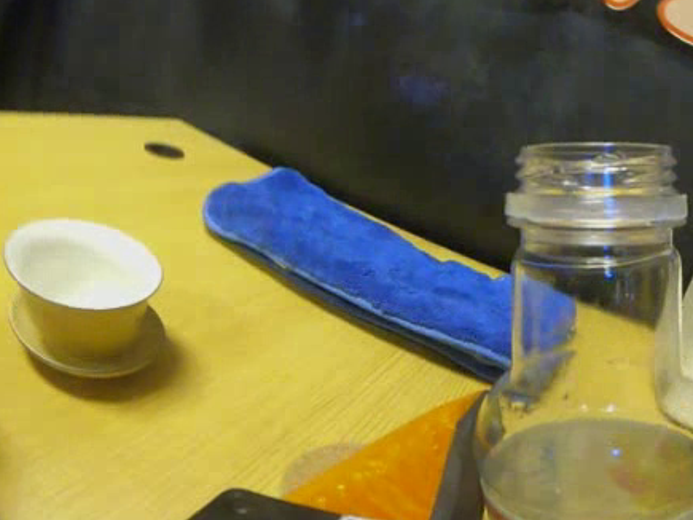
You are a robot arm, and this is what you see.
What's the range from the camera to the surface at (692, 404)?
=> 10.1 cm
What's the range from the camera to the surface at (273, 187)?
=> 59.8 cm
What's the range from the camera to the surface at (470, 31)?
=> 55.3 cm
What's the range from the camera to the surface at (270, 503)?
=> 9.9 cm
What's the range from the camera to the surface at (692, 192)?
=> 47.3 cm
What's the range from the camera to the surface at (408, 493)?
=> 10.8 cm
